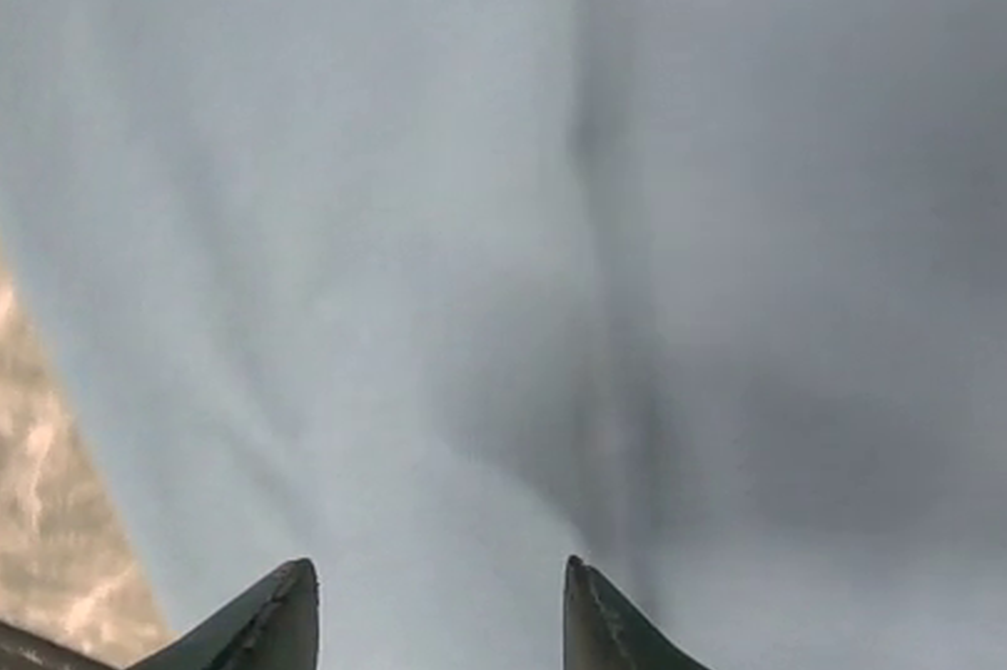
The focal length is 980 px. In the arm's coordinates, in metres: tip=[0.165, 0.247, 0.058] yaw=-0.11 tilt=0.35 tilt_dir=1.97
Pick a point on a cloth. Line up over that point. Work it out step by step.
Cloth: at (746, 240)
Spot straight below the gripper: (487, 433)
Offset right in the image ≈ 0.043 m
Offset up in the image ≈ 0.041 m
Image right, in the arm's axes = (cos(yaw), sin(yaw)) = (cos(-0.11), sin(-0.11)) = (0.994, -0.110)
Image up, in the arm's axes = (-sin(yaw), cos(yaw)) = (0.110, 0.994)
Move = offset right * image right + offset up * image up = 0.043 * (0.994, -0.110) + 0.041 * (0.110, 0.994) = (0.047, 0.036) m
Goal = tip + move = (0.165, 0.247) + (0.047, 0.036) = (0.212, 0.283) m
Length of the move = sqrt(0.047^2 + 0.036^2) = 0.059 m
Lined up before the move (within 0.02 m)? 0.059 >= 0.02, so no
